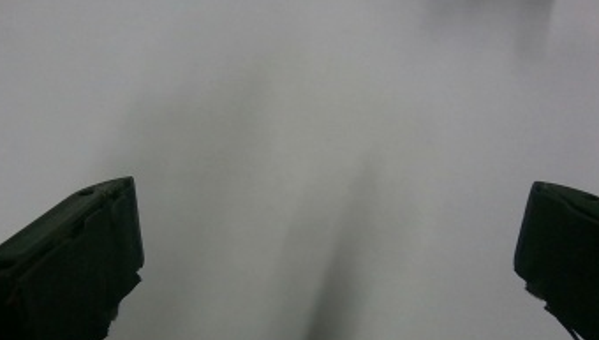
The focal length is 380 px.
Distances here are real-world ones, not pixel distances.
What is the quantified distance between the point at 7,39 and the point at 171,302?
158mm

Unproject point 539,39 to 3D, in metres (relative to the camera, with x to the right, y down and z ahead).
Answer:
(0.129, -0.070, 0.208)

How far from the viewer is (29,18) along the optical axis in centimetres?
19.6

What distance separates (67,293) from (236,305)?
10.1cm

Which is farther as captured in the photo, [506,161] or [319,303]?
[506,161]

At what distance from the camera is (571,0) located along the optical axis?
0.713 ft

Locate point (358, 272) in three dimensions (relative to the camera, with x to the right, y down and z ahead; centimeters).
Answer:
(2.5, 4.4, 16.4)

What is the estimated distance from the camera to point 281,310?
6.19 inches

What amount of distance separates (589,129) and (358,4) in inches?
5.25

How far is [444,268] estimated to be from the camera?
167 millimetres

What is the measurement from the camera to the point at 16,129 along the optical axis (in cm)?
17.6

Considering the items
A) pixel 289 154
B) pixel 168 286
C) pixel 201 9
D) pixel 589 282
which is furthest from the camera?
pixel 201 9

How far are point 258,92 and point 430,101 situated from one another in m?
0.086

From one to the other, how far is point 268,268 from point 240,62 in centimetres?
10.3

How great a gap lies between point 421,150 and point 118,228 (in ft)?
0.475

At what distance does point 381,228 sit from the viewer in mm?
171

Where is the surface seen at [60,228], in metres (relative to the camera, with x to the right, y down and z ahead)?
(-0.041, 0.010, 0.064)

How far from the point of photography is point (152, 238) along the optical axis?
164 mm

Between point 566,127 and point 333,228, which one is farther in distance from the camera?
point 566,127

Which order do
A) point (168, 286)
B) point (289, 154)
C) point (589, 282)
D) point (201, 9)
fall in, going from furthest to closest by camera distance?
point (201, 9)
point (289, 154)
point (168, 286)
point (589, 282)

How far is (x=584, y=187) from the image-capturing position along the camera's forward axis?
18.3cm

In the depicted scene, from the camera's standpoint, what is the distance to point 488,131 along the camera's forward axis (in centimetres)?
18.9

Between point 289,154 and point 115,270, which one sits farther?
point 289,154
